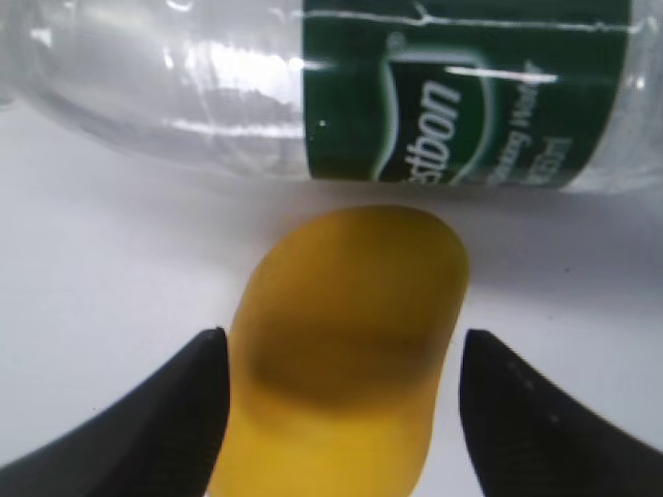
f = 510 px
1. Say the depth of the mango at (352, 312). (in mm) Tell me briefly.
Looking through the camera, the mango at (352, 312) is about 135 millimeters away.
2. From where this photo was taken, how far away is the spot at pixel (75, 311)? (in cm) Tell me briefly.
Measured from the camera, the spot at pixel (75, 311) is 18.5 centimeters away.
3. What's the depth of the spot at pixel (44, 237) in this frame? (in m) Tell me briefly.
The distance between the lens and the spot at pixel (44, 237) is 0.173 meters.
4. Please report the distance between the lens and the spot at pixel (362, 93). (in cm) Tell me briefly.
Measured from the camera, the spot at pixel (362, 93) is 9.5 centimeters away.
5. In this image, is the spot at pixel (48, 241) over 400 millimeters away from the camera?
No
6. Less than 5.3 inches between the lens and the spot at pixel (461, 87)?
Yes
